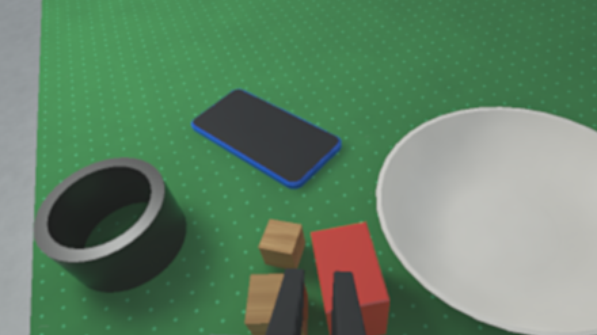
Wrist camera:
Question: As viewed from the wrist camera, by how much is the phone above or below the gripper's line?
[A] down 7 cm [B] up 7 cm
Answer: B

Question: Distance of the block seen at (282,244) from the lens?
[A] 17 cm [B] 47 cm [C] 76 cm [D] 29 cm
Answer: D

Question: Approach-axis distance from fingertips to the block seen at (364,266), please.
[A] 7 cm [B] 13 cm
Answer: A

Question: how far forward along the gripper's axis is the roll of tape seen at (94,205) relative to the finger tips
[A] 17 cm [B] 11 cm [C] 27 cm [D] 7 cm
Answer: A

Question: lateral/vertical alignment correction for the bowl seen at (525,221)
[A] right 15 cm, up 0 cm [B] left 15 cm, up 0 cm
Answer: A

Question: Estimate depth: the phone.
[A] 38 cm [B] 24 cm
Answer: A

